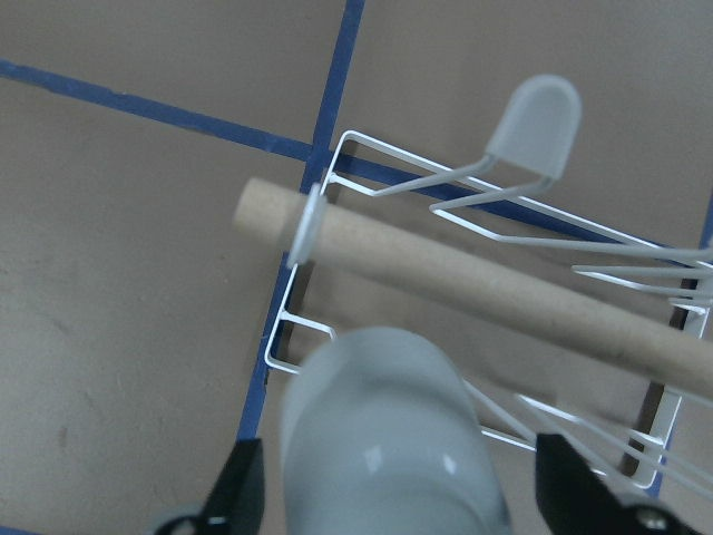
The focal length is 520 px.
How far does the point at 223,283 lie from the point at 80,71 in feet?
0.446

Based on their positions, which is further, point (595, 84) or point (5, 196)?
point (595, 84)

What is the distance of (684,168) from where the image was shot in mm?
304

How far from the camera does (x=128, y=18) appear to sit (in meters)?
0.278

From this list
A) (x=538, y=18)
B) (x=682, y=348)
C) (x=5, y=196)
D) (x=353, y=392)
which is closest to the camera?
(x=682, y=348)

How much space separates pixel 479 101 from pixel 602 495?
0.231 meters

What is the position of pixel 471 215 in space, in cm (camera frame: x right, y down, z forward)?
(6.4, -2.9, 29.2)

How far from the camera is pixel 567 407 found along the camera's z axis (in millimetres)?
297

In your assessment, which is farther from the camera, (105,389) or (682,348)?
(105,389)

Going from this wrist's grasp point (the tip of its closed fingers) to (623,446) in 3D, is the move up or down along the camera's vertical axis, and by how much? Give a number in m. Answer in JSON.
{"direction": "down", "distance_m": 0.035}

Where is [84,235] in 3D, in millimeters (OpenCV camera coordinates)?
(-146, -17, 275)

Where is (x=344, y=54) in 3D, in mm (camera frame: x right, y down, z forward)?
(-8, -119, 288)

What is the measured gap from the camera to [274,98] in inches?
11.19

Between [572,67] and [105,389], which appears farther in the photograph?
[572,67]

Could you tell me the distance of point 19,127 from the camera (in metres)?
0.272

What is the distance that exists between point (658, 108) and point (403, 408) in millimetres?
254

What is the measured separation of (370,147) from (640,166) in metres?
0.159

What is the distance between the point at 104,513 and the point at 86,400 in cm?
6.1

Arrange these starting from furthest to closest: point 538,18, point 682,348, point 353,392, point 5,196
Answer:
point 538,18 > point 5,196 > point 353,392 > point 682,348

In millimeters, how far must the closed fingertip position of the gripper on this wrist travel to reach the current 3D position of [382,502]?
29

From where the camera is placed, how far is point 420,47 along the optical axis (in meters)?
0.291

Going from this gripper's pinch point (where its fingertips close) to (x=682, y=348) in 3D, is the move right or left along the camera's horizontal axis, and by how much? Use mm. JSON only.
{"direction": "right", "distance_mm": 63}

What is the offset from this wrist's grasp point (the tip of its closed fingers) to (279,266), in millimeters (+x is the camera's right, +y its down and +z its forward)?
(-55, -58, 124)

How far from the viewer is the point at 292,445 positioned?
181 mm

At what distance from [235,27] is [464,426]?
0.238 m

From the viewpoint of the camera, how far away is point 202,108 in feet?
0.922

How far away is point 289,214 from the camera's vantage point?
0.111m
